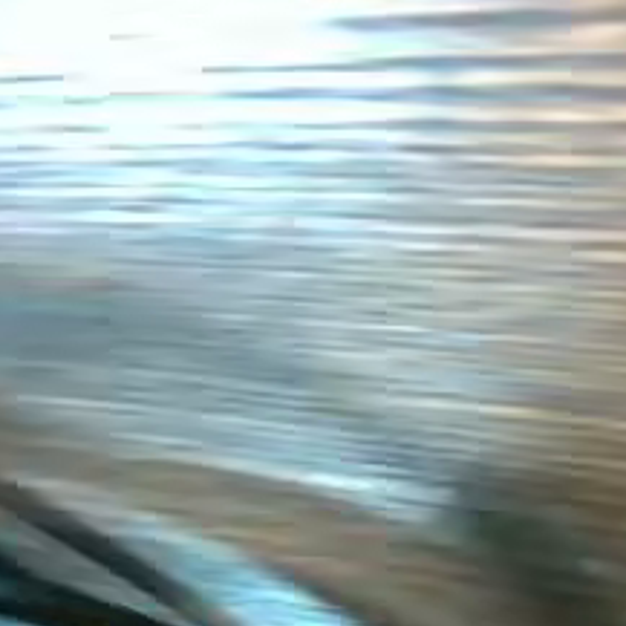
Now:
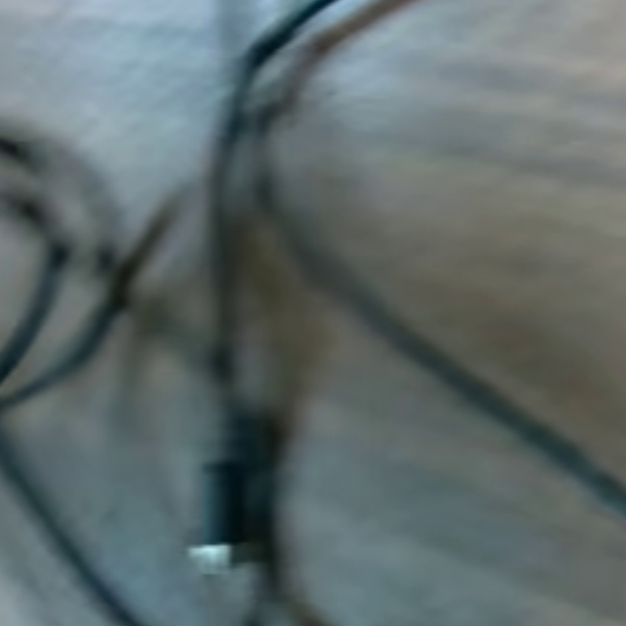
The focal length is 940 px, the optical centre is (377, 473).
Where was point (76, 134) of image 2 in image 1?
out of view
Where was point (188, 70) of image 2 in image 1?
out of view
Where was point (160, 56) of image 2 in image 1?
out of view
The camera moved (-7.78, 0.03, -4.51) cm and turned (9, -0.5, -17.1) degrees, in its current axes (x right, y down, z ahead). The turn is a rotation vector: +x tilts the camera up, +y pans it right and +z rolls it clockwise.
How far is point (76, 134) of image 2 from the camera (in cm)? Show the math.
In image 1: out of view, so can't triangulate
Depth ≈ 18.5 cm
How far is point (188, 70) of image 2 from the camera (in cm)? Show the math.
In image 1: out of view, so can't triangulate
Depth ≈ 17.0 cm
